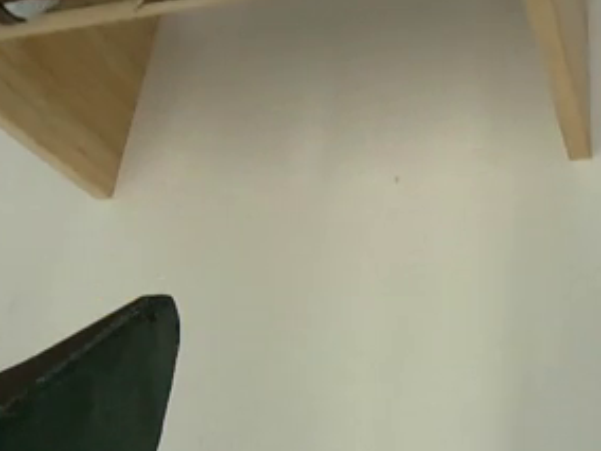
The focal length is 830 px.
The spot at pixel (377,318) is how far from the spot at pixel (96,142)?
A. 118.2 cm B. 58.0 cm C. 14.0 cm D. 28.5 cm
D
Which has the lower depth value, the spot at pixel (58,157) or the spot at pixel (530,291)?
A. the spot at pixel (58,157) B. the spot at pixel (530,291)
B
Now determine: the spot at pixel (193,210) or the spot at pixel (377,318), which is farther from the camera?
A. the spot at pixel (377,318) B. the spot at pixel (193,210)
B
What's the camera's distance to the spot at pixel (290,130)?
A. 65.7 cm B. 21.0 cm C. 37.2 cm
A
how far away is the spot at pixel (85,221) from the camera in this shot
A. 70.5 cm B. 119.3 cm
A
